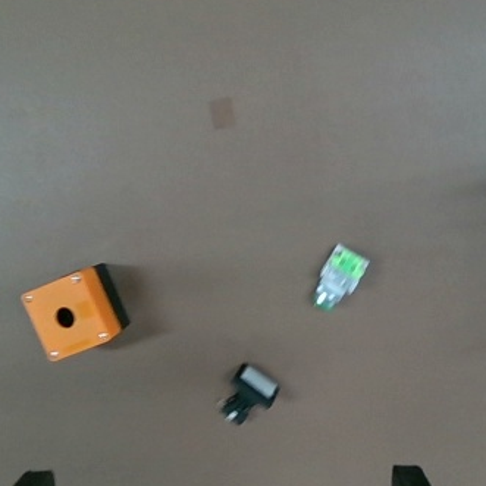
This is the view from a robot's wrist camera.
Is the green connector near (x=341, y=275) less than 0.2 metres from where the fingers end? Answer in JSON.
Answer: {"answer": false}
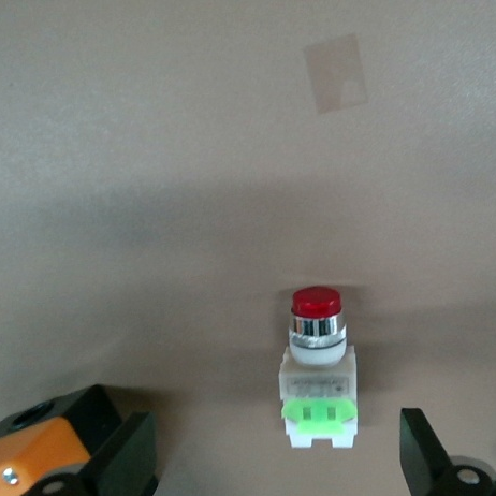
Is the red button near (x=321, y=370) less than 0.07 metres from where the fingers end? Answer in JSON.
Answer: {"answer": true}
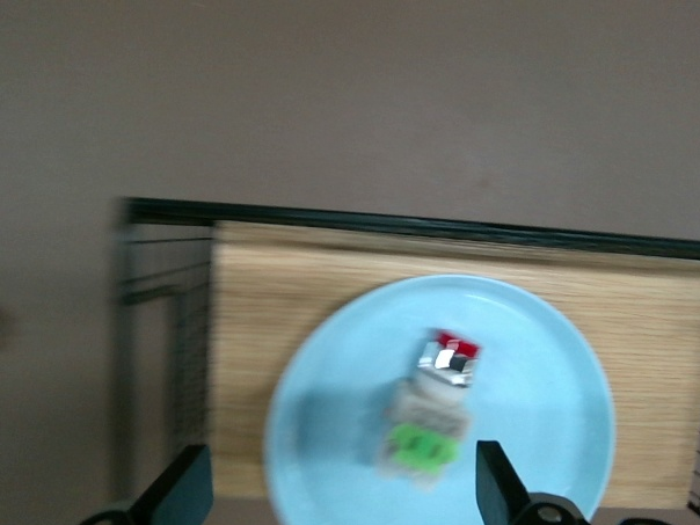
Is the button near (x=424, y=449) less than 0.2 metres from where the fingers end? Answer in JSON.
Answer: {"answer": true}
